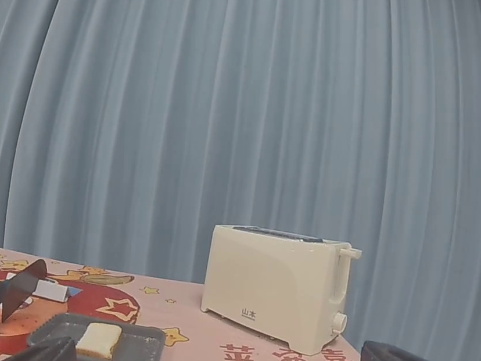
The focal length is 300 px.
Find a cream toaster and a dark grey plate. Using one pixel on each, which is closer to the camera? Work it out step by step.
Cream toaster: pixel (280, 285), depth ≈ 42.4 cm
Dark grey plate: pixel (141, 346), depth ≈ 35.4 cm
Comparison: 35.4 < 42.4
Answer: dark grey plate
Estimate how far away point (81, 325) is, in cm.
37.7
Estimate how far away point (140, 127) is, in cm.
119.2
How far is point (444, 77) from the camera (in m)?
1.23
